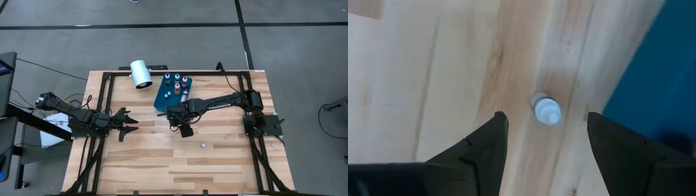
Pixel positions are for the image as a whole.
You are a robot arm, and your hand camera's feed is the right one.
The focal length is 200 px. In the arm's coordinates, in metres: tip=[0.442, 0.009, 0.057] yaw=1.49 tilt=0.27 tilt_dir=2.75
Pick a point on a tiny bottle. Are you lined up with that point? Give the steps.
Tiny bottle: pixel (545, 109)
Going straight down, the gripper lands at: (540, 107)
Error right in the image ≈ 0.003 m
Error up in the image ≈ -0.001 m
Image right, in the arm's axes = (cos(yaw), sin(yaw)) = (cos(1.49), sin(1.49)) = (0.081, 0.997)
Image up, in the arm's axes = (-sin(yaw), cos(yaw)) = (-0.997, 0.081)
Move = error right × image right + error up × image up = 0.003 × (0.081, 0.997) + (-0.001) × (-0.997, 0.081) = (0.001, 0.003) m
Goal = tip + move = (0.442, 0.009) + (0.001, 0.003) = (0.443, 0.012) m
Length of the move = √(0.001² + 0.003²) = 0.003 m
Lined up (within 0.02 m)? 0.003 < 0.02, so yes
